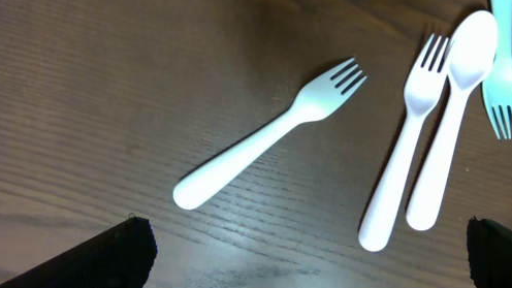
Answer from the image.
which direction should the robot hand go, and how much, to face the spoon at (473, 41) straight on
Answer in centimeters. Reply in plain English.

About 11.6 centimetres right and 1.8 centimetres up.

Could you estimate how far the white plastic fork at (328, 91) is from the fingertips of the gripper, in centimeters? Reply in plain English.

Something like 14.4 centimetres.

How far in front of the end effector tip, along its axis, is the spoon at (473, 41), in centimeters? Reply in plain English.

16.0 centimetres more.

